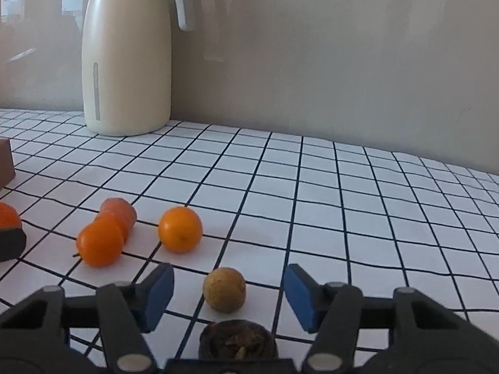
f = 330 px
What is the depth value of the small tan fruit at 225,285?
A) 78 cm
B) 37 cm
C) 18 cm
C) 18 cm
